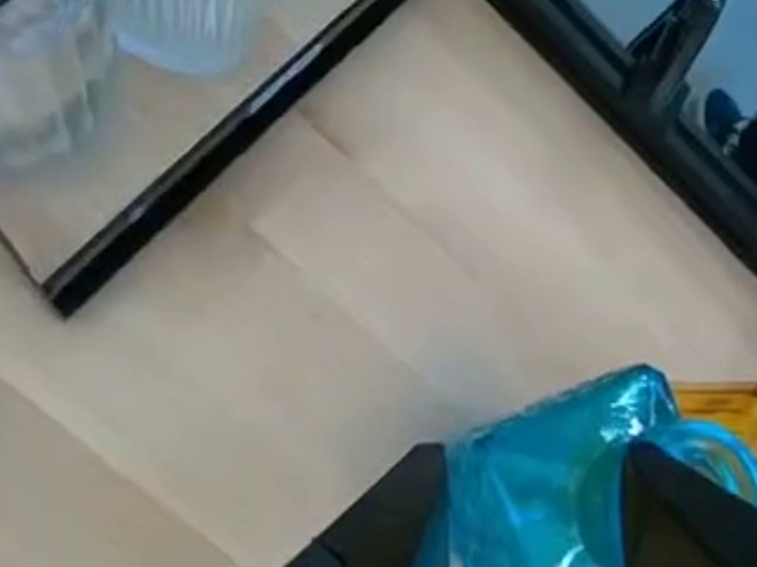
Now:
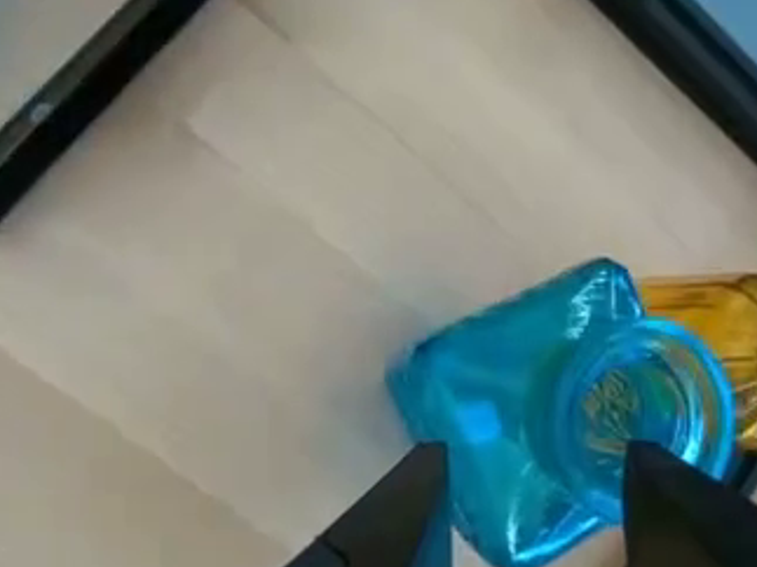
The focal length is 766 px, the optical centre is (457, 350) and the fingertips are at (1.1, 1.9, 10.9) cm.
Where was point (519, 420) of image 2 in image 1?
[569, 514]
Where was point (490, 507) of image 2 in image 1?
out of view
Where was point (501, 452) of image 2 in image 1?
[557, 539]
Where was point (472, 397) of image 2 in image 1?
[524, 489]
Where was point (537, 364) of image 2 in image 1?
[586, 460]
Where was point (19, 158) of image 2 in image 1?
[110, 249]
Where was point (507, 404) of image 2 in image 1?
[558, 497]
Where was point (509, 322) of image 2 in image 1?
[557, 420]
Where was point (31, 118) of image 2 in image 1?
[130, 215]
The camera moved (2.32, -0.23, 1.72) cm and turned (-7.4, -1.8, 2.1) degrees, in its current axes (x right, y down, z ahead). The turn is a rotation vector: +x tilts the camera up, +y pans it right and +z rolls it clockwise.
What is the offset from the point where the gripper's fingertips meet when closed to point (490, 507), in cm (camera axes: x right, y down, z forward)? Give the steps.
Match in image 1: out of view, so can't triangulate
Depth ≈ 19.0 cm
Right of the camera = (x − centre x) × depth ÷ focal length = (490 − 457) × 19.0 ÷ 766 = 0.8 cm
Down from the camera = (y − centre y) × depth ÷ focal length = (507 − 350) × 19.0 ÷ 766 = 3.9 cm
From the fingertips = (right, down, depth) − fingertips = (0.8, 3.9, 19.0) − (1.1, 1.9, 10.9) = (-0.3, 2.0, 8.1) cm
Would the fingertips close on that exact spot? no
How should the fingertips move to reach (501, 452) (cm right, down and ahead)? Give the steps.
Match in image 1: (557, 539)
Lens distortion: small
With the camera's turn undone = (557, 539) rotated by (7.4, 1.8, -2.1) degrees = (584, 433)
Disparity in x = 584 − 501 = 83 px
Pixels from centre = 584 − 457 = 127 px
Depth = (focal length × move right − pixels from centre × move ahead) ÷ disparity = (766 × 2.32 − 127 × 1.72) ÷ 83 = (1777.12 − 218.44) ÷ 83 = 1558.68 ÷ 83 = 18.8 cm
Right of the camera = (x − centre x) × depth ÷ focal length = (501 − 457) × 18.8 ÷ 766 = 1.1 cm
Down from the camera = (y − centre y) × depth ÷ focal length = (452 − 350) × 18.8 ÷ 766 = 2.5 cm
From the fingertips = (right, down, depth) − fingertips = (1.1, 2.5, 18.8) − (1.1, 1.9, 10.9) = (0.0, 0.6, 7.9) cm
Would the fingertips close on that exact spot? no
